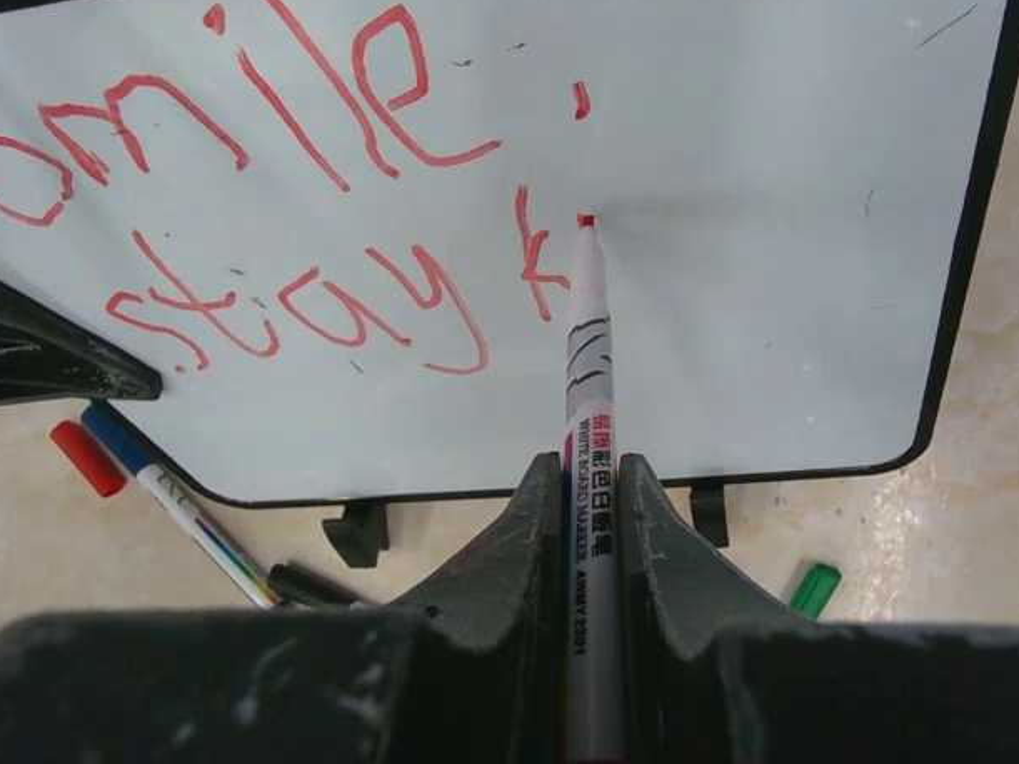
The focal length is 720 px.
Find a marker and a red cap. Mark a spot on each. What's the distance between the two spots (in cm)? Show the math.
Marker: pixel (594, 723), depth ≈ 8.7 cm
Red cap: pixel (69, 434), depth ≈ 34.7 cm
Offset across the image ≈ 26.4 cm
Depth offset = 34.7 - 8.7 = 26.0 cm
Total distance = √(offset across the image² + depth offset²) = √(26.4² + 26.0²) = 37.1 cm
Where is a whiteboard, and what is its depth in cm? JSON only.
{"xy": [271, 162], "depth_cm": 17.5}
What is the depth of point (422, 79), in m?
0.156
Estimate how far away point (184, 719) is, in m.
0.031
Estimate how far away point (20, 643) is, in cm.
3.5
